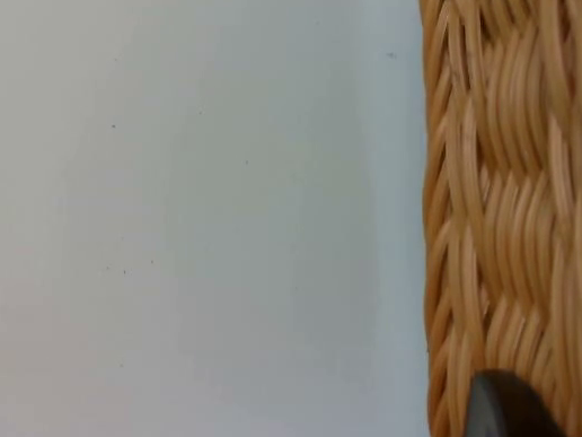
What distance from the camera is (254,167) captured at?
313 millimetres

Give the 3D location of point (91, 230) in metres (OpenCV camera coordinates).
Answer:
(-0.079, 0.005, 0.274)

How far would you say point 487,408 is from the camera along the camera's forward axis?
104 millimetres

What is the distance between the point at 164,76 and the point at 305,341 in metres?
0.13

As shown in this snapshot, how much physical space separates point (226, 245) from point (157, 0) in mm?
110

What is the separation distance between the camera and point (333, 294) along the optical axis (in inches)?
12.76

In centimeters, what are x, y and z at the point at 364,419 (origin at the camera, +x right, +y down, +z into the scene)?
(3.5, 9.4, 32.5)

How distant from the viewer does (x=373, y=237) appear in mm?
340

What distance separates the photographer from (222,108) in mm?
309

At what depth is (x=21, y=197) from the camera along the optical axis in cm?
26.4

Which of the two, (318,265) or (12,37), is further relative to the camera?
(318,265)

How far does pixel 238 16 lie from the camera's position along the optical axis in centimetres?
31.9

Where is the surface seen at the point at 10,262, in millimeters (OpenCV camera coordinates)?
(-104, 16, 259)

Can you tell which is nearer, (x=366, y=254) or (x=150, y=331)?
(x=150, y=331)

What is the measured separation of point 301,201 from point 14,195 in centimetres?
12.5

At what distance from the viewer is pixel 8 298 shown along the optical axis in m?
0.26

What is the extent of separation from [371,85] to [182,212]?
0.12 meters

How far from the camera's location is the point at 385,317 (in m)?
0.34

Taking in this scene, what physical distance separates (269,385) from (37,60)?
0.17m

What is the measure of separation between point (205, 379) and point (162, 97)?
0.396ft
